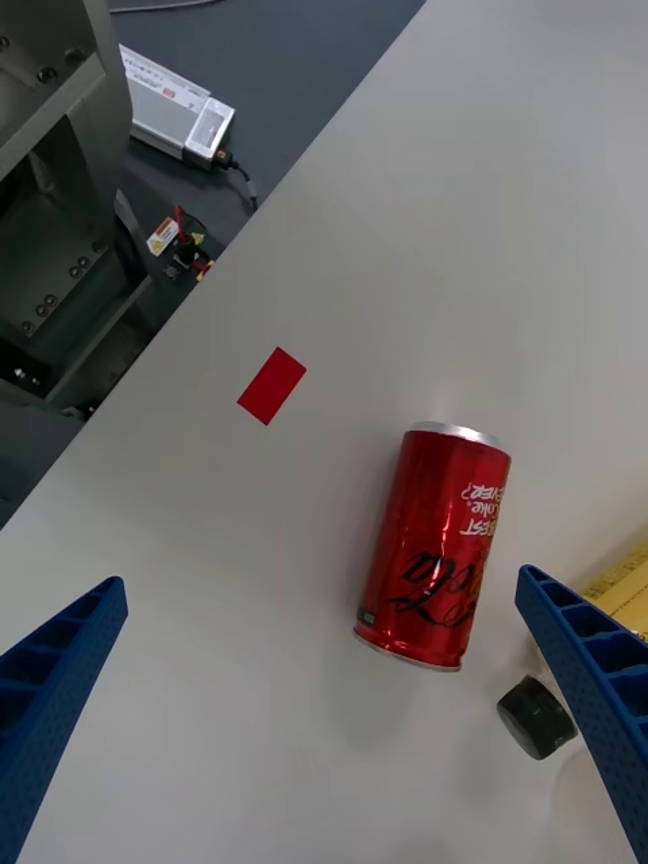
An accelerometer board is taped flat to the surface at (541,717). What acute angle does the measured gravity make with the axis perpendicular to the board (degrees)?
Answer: 35°.
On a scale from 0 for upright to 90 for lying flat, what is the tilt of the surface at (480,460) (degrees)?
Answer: 89°.
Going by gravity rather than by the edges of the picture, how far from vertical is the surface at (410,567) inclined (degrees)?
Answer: 50°.
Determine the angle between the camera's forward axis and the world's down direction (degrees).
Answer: 15°.
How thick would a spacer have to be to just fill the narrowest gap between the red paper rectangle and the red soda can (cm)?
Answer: 6 centimeters.
